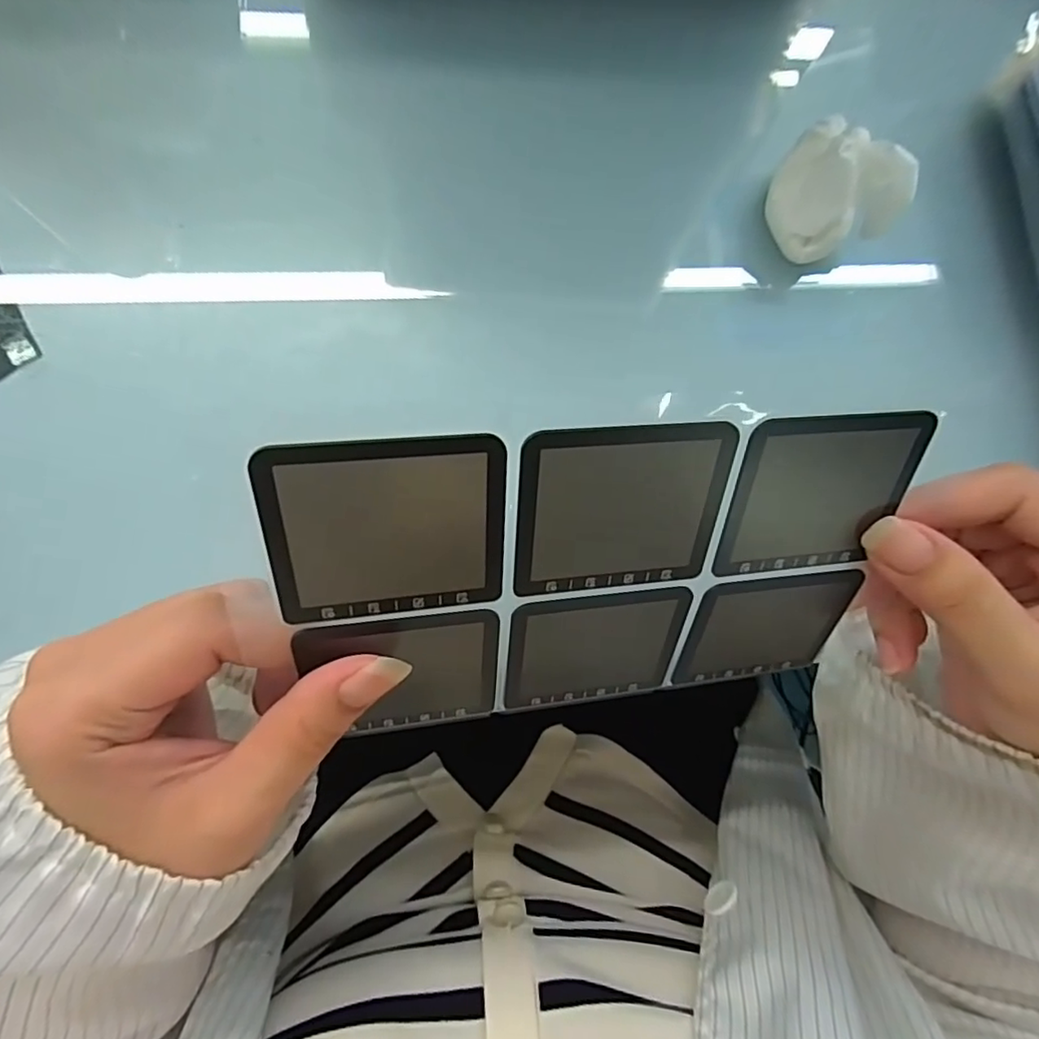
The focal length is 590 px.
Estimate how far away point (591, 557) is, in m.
0.167
